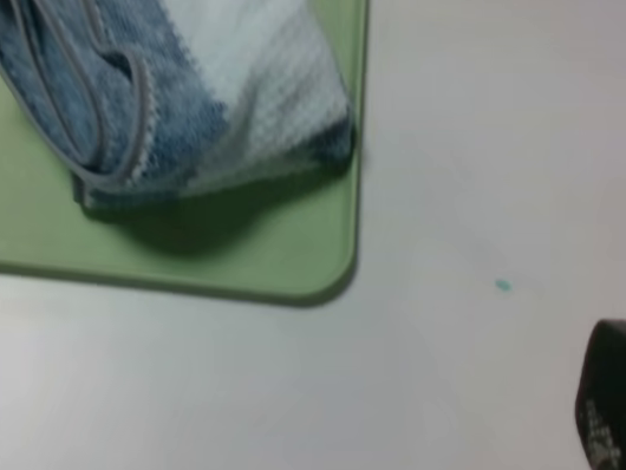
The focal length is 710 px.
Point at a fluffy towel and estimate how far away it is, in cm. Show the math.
Position in the image: (162, 51)
Opposite edges: (12, 88), (318, 24)
Size in the image = sqrt((318 - 12)^2 + (88 - 24)^2) = 313 px
Physical size ≈ 17.2 cm
Distance = focal length * physical size / size in the image = 710 * 17.2 / 313 = 39.0 cm
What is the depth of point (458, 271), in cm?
42.0
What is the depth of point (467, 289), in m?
0.415
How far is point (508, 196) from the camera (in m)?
0.448
